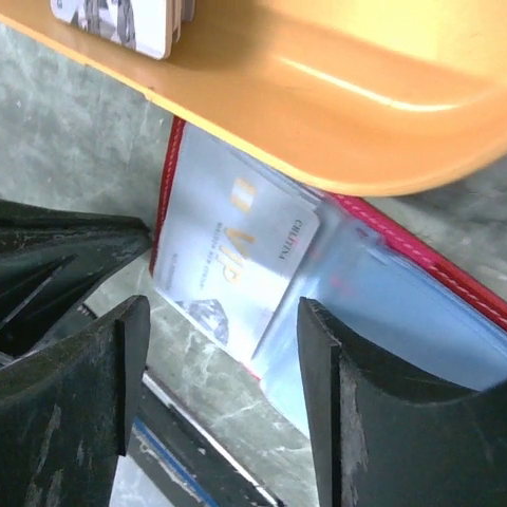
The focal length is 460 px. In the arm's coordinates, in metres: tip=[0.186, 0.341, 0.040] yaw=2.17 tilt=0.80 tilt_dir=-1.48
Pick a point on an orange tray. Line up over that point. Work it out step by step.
Orange tray: pixel (376, 94)
Where the gripper would land: (265, 281)
Error right in the picture: about 0.029 m
Error up in the picture: about 0.067 m
Picture right, in the arm's axes = (cos(yaw), sin(yaw)) = (cos(2.17), sin(2.17)) = (-0.564, 0.826)
Picture up, in the arm's axes = (-sin(yaw), cos(yaw)) = (-0.826, -0.564)
Move = error right * picture right + error up * picture up = 0.029 * (-0.564, 0.826) + 0.067 * (-0.826, -0.564) = (-0.072, -0.014) m
Target = tip + move = (0.186, 0.341) + (-0.072, -0.014) = (0.114, 0.327) m
Distance to move = sqrt((-0.072)^2 + (-0.014)^2) = 0.073 m
Lined up before moving (within 0.02 m)? 0.073 >= 0.02, so no
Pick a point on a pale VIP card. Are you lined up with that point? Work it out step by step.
Pale VIP card: pixel (240, 226)
Where the gripper would land: (265, 281)
Error right in the picture: about -0.011 m
Error up in the picture: about 0.019 m
Picture right, in the arm's axes = (cos(yaw), sin(yaw)) = (cos(2.17), sin(2.17)) = (-0.564, 0.826)
Picture up, in the arm's axes = (-sin(yaw), cos(yaw)) = (-0.826, -0.564)
Move = error right * picture right + error up * picture up = -0.011 * (-0.564, 0.826) + 0.019 * (-0.826, -0.564) = (-0.009, -0.020) m
Target = tip + move = (0.186, 0.341) + (-0.009, -0.020) = (0.177, 0.321) m
Distance to move = sqrt((-0.009)^2 + (-0.020)^2) = 0.022 m
Lined up (within 0.02 m)? 0.022 >= 0.02, so no
